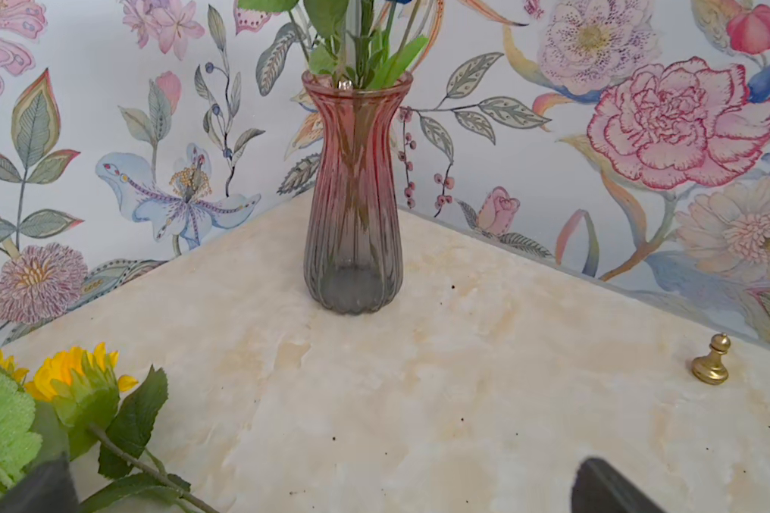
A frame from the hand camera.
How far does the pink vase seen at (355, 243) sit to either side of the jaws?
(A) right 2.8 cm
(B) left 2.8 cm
A
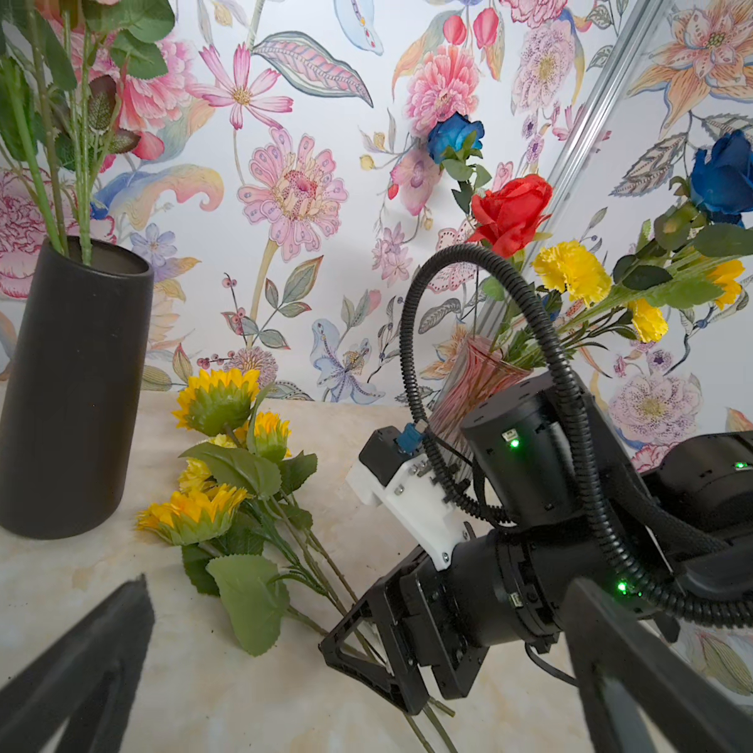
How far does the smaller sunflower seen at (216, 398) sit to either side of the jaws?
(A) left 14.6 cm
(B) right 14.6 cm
A
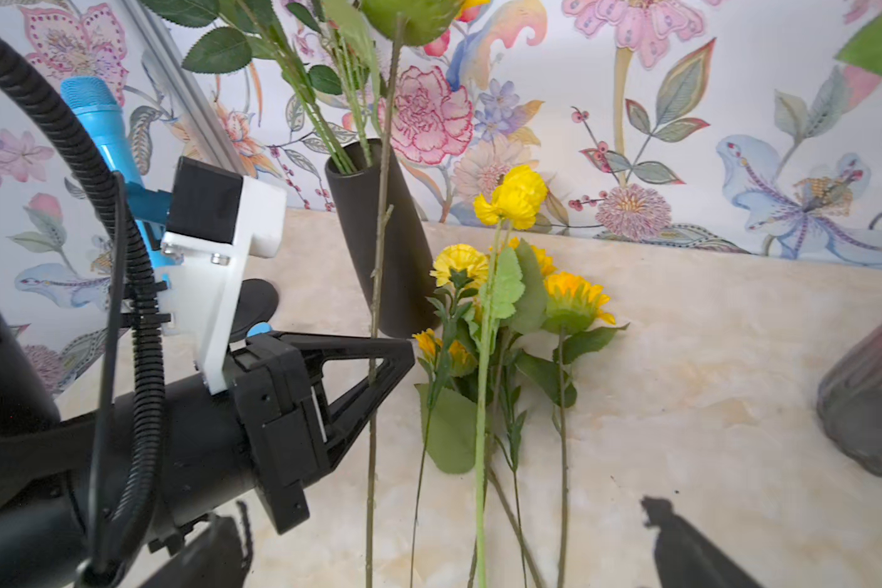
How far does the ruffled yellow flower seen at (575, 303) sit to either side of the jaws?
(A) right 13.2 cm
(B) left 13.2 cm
A
